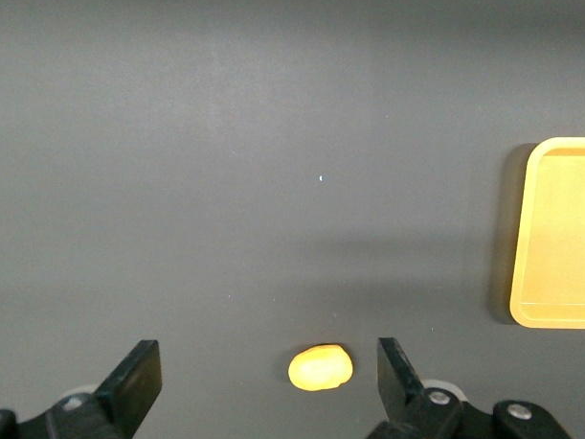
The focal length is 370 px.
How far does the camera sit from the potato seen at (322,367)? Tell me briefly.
51.5 cm or so.
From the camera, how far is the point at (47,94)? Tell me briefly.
It's 50.4 cm away.
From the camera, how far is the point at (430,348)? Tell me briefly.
The point at (430,348) sits about 54.7 cm away.
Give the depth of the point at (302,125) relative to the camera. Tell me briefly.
About 50.1 cm from the camera.
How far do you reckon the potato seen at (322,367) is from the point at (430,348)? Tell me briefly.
Straight line: 16.7 cm.
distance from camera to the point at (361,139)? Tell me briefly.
Roughly 50.2 cm from the viewpoint.
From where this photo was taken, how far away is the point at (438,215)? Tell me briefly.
The point at (438,215) sits about 51.5 cm away.
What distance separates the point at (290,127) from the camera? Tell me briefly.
Roughly 50.2 cm from the viewpoint.
